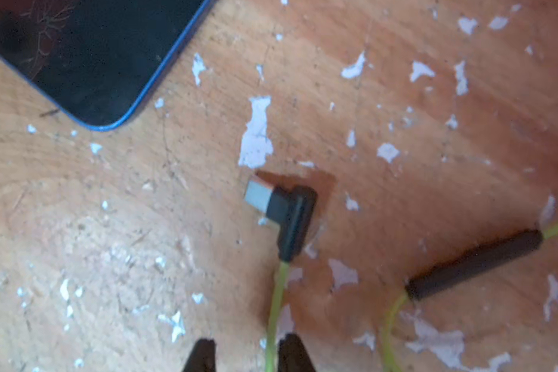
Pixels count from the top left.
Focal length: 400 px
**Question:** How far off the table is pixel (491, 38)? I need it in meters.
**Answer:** 0.000 meters

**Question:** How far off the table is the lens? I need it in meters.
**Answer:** 0.116 meters

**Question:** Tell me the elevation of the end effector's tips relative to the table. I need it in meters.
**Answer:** 0.023 meters

